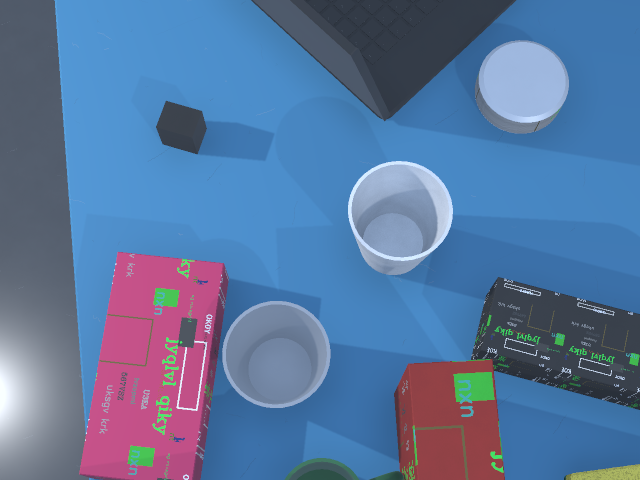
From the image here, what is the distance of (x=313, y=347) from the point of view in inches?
35.53

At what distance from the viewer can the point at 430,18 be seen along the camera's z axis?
40.04 inches

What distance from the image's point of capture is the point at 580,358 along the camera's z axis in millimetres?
863

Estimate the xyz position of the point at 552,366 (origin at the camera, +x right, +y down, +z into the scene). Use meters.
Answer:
(0.193, 0.105, 0.861)

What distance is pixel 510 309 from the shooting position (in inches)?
34.43

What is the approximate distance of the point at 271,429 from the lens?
0.92 meters

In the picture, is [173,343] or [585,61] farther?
[585,61]

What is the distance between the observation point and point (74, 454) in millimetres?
1716

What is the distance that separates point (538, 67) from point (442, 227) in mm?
204

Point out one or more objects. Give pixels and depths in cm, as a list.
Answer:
- cup (276, 354): 93.0 cm
- can (521, 86): 97.1 cm

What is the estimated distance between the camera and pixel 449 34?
101.2 cm

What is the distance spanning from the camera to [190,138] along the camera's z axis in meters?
0.95

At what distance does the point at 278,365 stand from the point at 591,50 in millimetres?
436

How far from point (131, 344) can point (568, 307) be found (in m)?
0.37

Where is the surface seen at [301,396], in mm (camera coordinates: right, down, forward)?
(-15, 129, 857)

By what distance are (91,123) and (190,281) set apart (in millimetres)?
209

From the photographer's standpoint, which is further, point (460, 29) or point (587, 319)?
point (460, 29)

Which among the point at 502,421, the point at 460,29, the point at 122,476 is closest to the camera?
the point at 122,476
